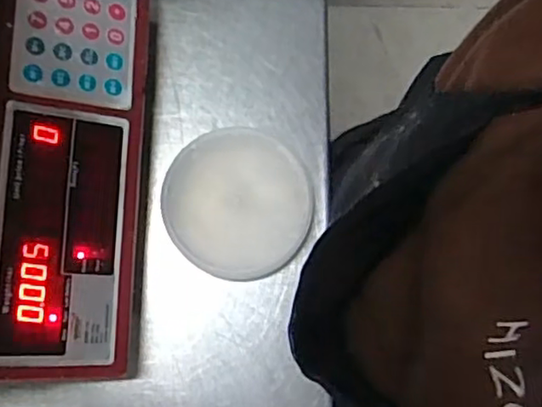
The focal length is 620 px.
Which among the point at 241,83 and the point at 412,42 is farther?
the point at 412,42

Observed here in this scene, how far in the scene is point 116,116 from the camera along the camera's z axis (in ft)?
1.35

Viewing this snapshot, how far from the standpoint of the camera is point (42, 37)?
1.292 ft

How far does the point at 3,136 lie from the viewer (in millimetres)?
374

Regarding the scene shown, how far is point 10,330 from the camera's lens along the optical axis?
14.26 inches

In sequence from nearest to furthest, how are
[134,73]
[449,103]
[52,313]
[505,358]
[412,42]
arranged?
[505,358]
[449,103]
[52,313]
[134,73]
[412,42]

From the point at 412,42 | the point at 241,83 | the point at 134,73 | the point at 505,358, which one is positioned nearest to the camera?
the point at 505,358

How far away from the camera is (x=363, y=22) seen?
4.641 feet

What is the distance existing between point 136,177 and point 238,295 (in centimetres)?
10.9

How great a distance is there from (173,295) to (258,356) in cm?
7.3

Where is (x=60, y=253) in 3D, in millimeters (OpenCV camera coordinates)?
(-132, 31, 383)

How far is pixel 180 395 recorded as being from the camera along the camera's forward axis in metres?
0.42

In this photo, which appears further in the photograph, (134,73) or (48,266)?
(134,73)

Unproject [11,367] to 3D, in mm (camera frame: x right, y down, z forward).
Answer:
(-152, 96, 358)

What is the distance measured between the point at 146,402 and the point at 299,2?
0.31 meters

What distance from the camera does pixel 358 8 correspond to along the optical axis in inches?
54.46

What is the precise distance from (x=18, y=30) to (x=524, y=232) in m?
0.32

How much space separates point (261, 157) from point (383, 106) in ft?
3.65

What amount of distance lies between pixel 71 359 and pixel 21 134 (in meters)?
0.14

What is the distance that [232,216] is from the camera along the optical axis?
43.1 centimetres

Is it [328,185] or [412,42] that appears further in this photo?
[412,42]

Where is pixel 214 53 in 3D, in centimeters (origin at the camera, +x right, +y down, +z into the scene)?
(-4.2, -11.3, 46.5)

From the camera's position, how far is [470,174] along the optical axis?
25.7 cm
